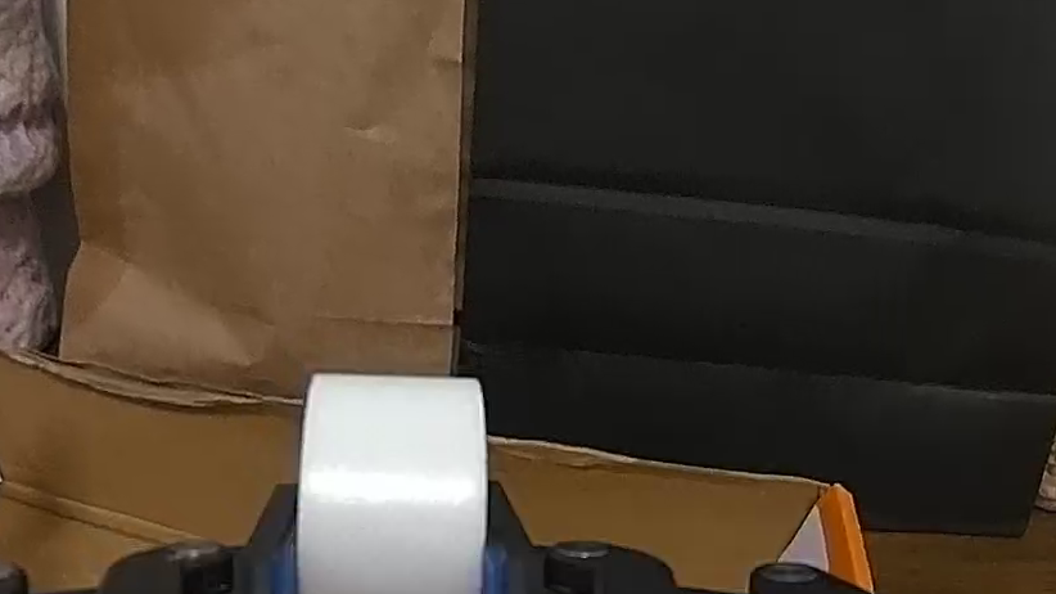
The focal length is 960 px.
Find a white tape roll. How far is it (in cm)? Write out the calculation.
Position in the image: (388, 534)
Edges: (299, 511), (485, 515)
Span in pixels = √((485 - 299)² + (515 - 511)²) = 186 px
Real span ≈ 2.3 cm
Depth = focal length × real span / span in pixels = 960 × 2.3 / 186 = 11.9 cm
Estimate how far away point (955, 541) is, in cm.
33.5
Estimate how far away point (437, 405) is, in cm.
12.6
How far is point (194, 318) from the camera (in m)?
0.442
